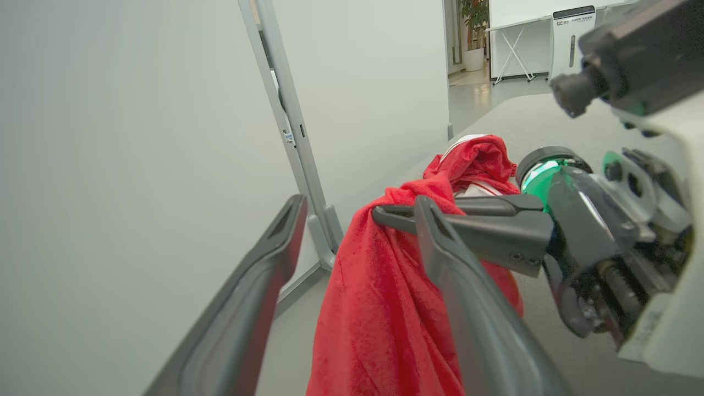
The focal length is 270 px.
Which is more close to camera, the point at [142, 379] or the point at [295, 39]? the point at [142, 379]
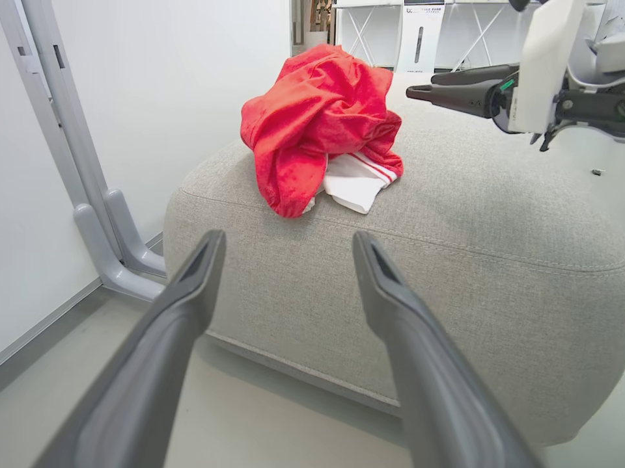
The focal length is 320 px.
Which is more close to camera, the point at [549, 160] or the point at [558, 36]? the point at [558, 36]
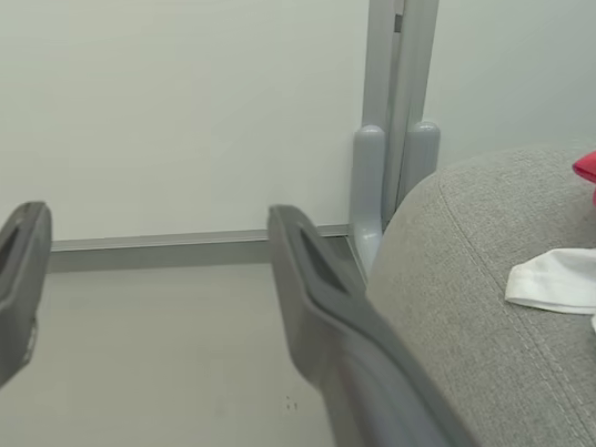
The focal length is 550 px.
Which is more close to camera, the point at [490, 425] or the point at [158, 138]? the point at [490, 425]
